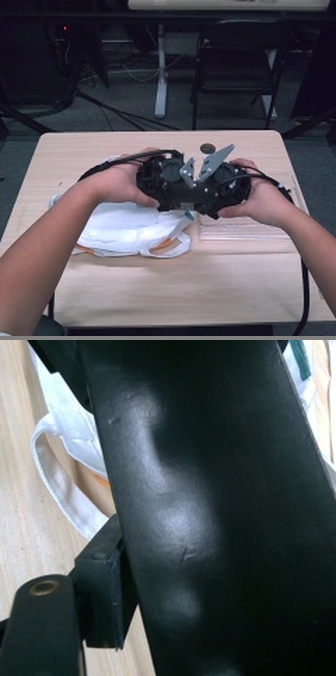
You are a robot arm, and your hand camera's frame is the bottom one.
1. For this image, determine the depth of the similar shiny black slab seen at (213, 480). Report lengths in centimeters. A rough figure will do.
The similar shiny black slab seen at (213, 480) is at a depth of 7 cm.
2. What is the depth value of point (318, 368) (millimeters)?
From where the picture was taken, point (318, 368) is about 325 mm away.
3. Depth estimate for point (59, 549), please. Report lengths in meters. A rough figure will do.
From the lens, point (59, 549) is about 0.26 m away.
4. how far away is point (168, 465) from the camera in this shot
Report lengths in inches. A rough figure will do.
The range from the camera to point (168, 465) is 3 in.
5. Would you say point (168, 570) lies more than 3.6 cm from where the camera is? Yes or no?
yes
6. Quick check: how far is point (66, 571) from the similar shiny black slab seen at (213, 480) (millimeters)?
The actual distance between point (66, 571) and the similar shiny black slab seen at (213, 480) is close to 209 mm.
